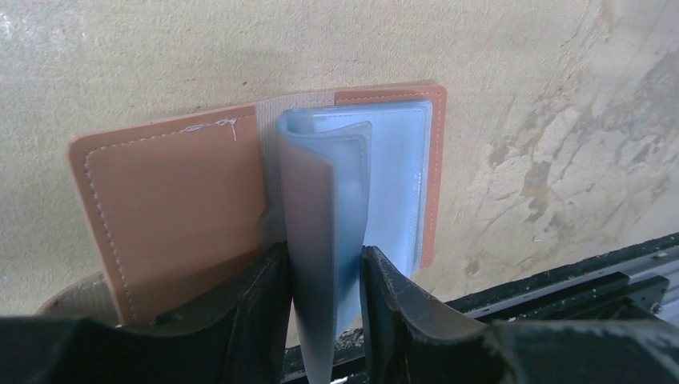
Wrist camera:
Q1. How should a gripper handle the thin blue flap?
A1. Pinch it gently and move it slowly so it doesn't crease or tear.

Q2. How far does point (620, 259) lie from the point of view of this shot? Measure in cm. Just the number.
A2. 33.9

Q3. In this picture, how far from the camera is point (516, 308)? Measure in cm. Just the number.
A3. 28.7

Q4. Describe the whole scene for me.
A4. An open, stitched tan-brown holder with a pale blue inner part lies on a beige, blotchy surface. Two dark gripper fingers reach in from the bottom on either side of a raised blue flap. A black rail-like strip runs along the lower right.

Q5. depth of the point at (560, 296) relative to point (177, 174), how much more
Measure in cm. Just the number.
A5. 17.8

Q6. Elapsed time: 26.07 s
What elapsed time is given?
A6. 26.07 s

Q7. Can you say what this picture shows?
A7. Dark gripper fingers are at an open tan-brown holder, with a pale blue flap standing up between them.

